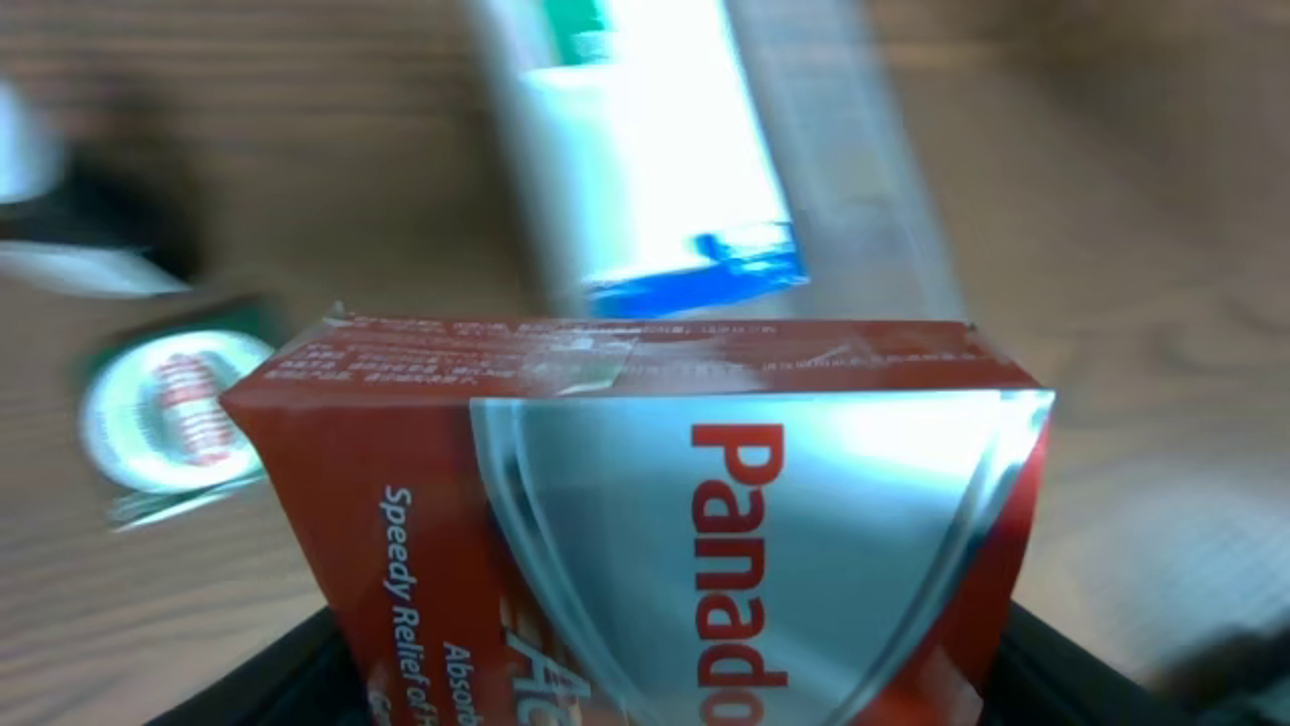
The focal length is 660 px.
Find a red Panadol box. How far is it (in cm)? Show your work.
Location: (652, 523)
Edges: (292, 520), (1029, 526)
Size in pixels = √((1029 - 292)² + (526 - 520)²) = 737 px
Physical size ≈ 7.0 cm
Depth = focal length × physical size / size in pixels = 660 × 7.0 / 737 = 6.3 cm
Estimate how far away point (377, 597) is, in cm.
6.6
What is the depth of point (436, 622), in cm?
6.7
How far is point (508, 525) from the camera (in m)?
0.061
